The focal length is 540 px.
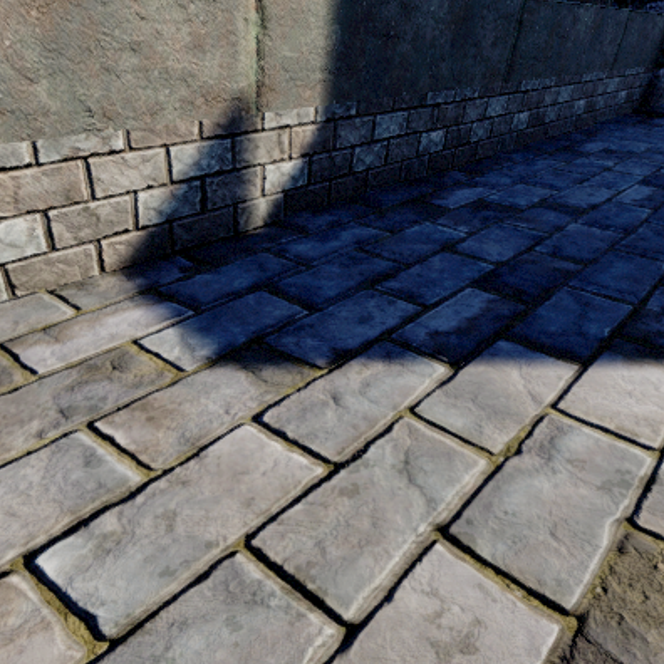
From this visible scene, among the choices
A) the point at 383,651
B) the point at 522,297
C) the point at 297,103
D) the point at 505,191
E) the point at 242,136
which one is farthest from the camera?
the point at 505,191

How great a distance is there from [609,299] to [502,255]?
0.57m

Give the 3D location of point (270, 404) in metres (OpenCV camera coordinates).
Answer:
(-0.18, 0.21, 1.48)

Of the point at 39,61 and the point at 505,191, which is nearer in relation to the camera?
the point at 39,61

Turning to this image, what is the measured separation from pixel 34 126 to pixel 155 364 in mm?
897

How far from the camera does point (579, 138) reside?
19.5 ft

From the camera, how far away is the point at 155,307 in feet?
6.41

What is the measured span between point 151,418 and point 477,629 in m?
0.93

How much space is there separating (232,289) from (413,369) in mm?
820

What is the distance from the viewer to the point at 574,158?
5054mm

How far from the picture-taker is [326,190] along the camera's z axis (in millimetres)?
3196

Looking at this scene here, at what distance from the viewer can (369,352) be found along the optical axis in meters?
1.79

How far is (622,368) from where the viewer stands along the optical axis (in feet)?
6.07

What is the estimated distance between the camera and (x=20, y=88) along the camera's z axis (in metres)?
1.72

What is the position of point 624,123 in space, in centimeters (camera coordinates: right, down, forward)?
(336, -236, 708)

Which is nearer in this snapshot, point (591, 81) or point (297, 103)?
point (297, 103)

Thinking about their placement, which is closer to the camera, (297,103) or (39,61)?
(39,61)

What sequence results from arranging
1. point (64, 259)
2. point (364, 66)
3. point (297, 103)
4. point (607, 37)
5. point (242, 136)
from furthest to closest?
1. point (607, 37)
2. point (364, 66)
3. point (297, 103)
4. point (242, 136)
5. point (64, 259)

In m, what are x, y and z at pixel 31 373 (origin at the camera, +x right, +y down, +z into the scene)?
(-0.92, 0.13, 1.54)

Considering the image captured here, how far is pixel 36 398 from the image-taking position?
1.42 metres

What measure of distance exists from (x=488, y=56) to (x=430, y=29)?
880 mm

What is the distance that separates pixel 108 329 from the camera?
1.78 m

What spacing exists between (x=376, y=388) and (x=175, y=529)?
74 centimetres
